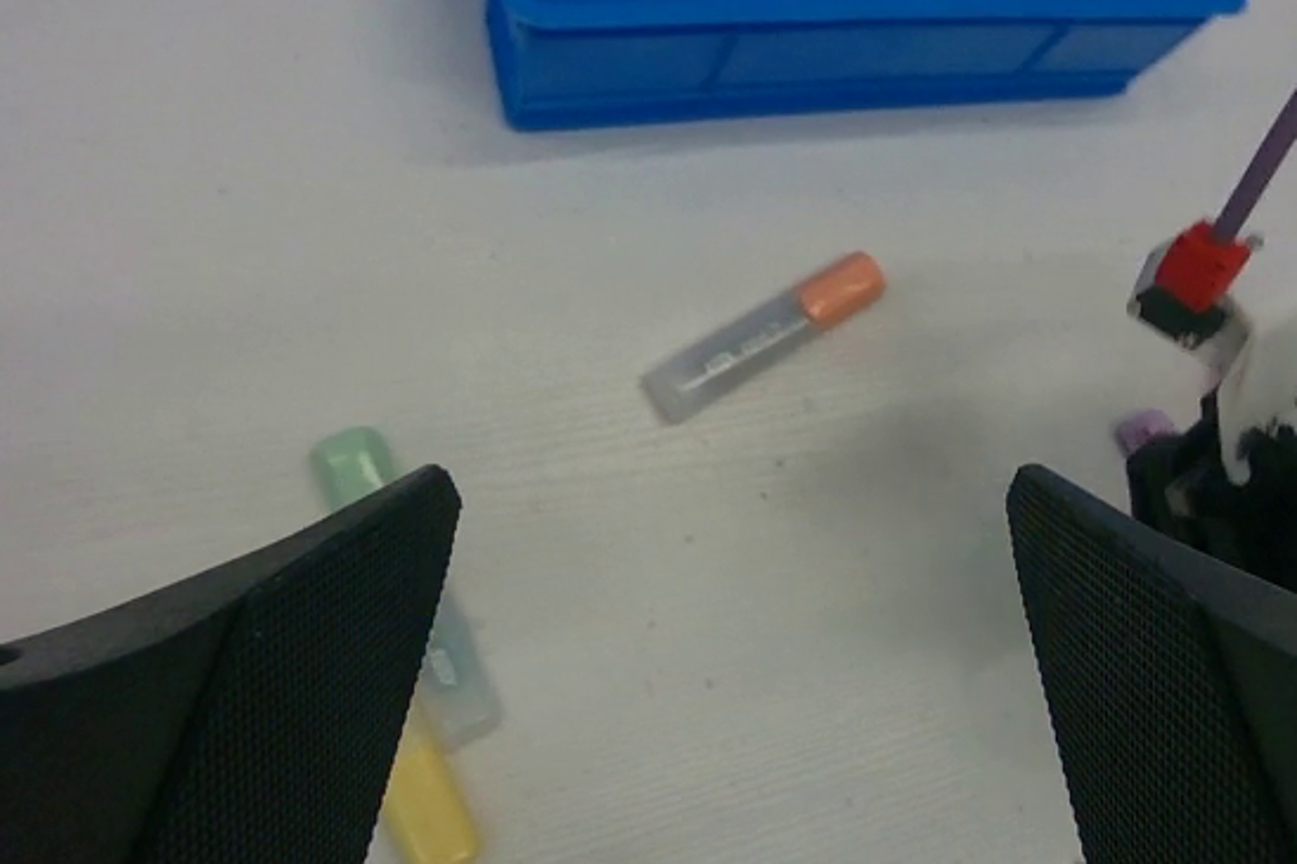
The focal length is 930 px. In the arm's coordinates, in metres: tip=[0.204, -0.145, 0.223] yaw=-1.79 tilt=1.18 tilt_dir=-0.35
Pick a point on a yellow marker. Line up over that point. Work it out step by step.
Yellow marker: at (429, 820)
Where the gripper would land: (567, 614)
Offset right in the picture ≈ -0.042 m
Offset up in the picture ≈ -0.069 m
Picture right, in the arm's axes = (cos(yaw), sin(yaw)) = (cos(-1.79), sin(-1.79)) = (-0.217, -0.976)
Picture up, in the arm's axes = (-sin(yaw), cos(yaw)) = (0.976, -0.217)
Move = offset right × picture right + offset up × picture up = -0.042 × (-0.217, -0.976) + (-0.069) × (0.976, -0.217) = (-0.058, 0.056) m
Target = tip + move = (0.204, -0.145) + (-0.058, 0.056) = (0.146, -0.089) m
Length of the move = √((-0.058)² + 0.056²) = 0.081 m
Lined up before moving (within 0.02 m)? 0.081 ≥ 0.02, so no
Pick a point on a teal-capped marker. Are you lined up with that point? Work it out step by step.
Teal-capped marker: at (356, 465)
Where the gripper would land: (567, 614)
Offset right in the picture ≈ -0.078 m
Offset up in the picture ≈ 0.048 m
Picture right, in the arm's axes = (cos(yaw), sin(yaw)) = (cos(-1.79), sin(-1.79)) = (-0.217, -0.976)
Picture up, in the arm's axes = (-sin(yaw), cos(yaw)) = (0.976, -0.217)
Move = offset right × picture right + offset up × picture up = -0.078 × (-0.217, -0.976) + 0.048 × (0.976, -0.217) = (0.064, 0.066) m
Target = tip + move = (0.204, -0.145) + (0.064, 0.066) = (0.268, -0.079) m
Length of the move = √(0.064² + 0.066²) = 0.092 m
Lined up (within 0.02 m)? 0.092 ≥ 0.02, so no
